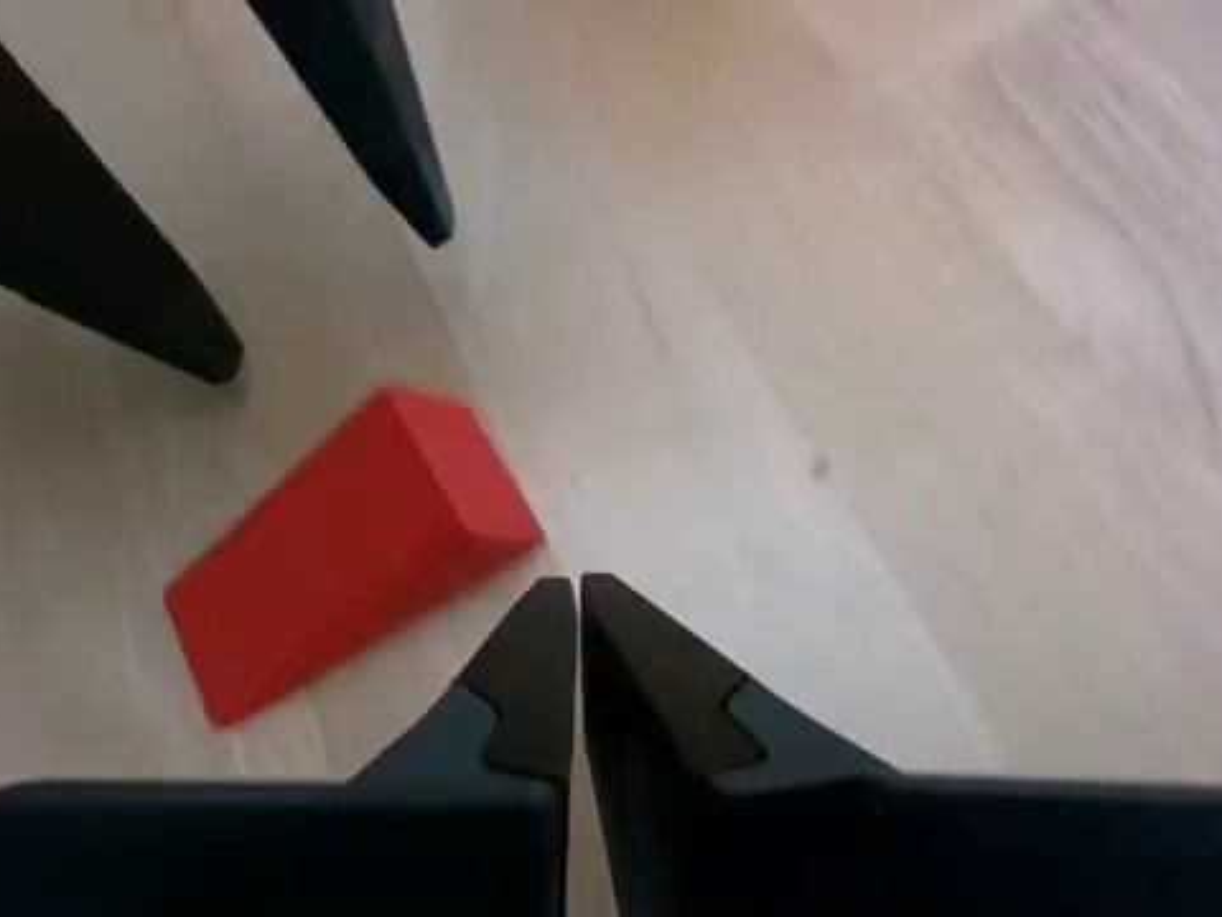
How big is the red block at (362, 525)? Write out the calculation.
Real size ~ 6.4 cm
Edges: (178, 635), (493, 448)
Size in the image = sqrt((493 - 178)**2 + (635 - 448)**2) = 366 px
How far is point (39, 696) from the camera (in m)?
0.147
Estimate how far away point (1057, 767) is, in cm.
11.6
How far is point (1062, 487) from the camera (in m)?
0.130
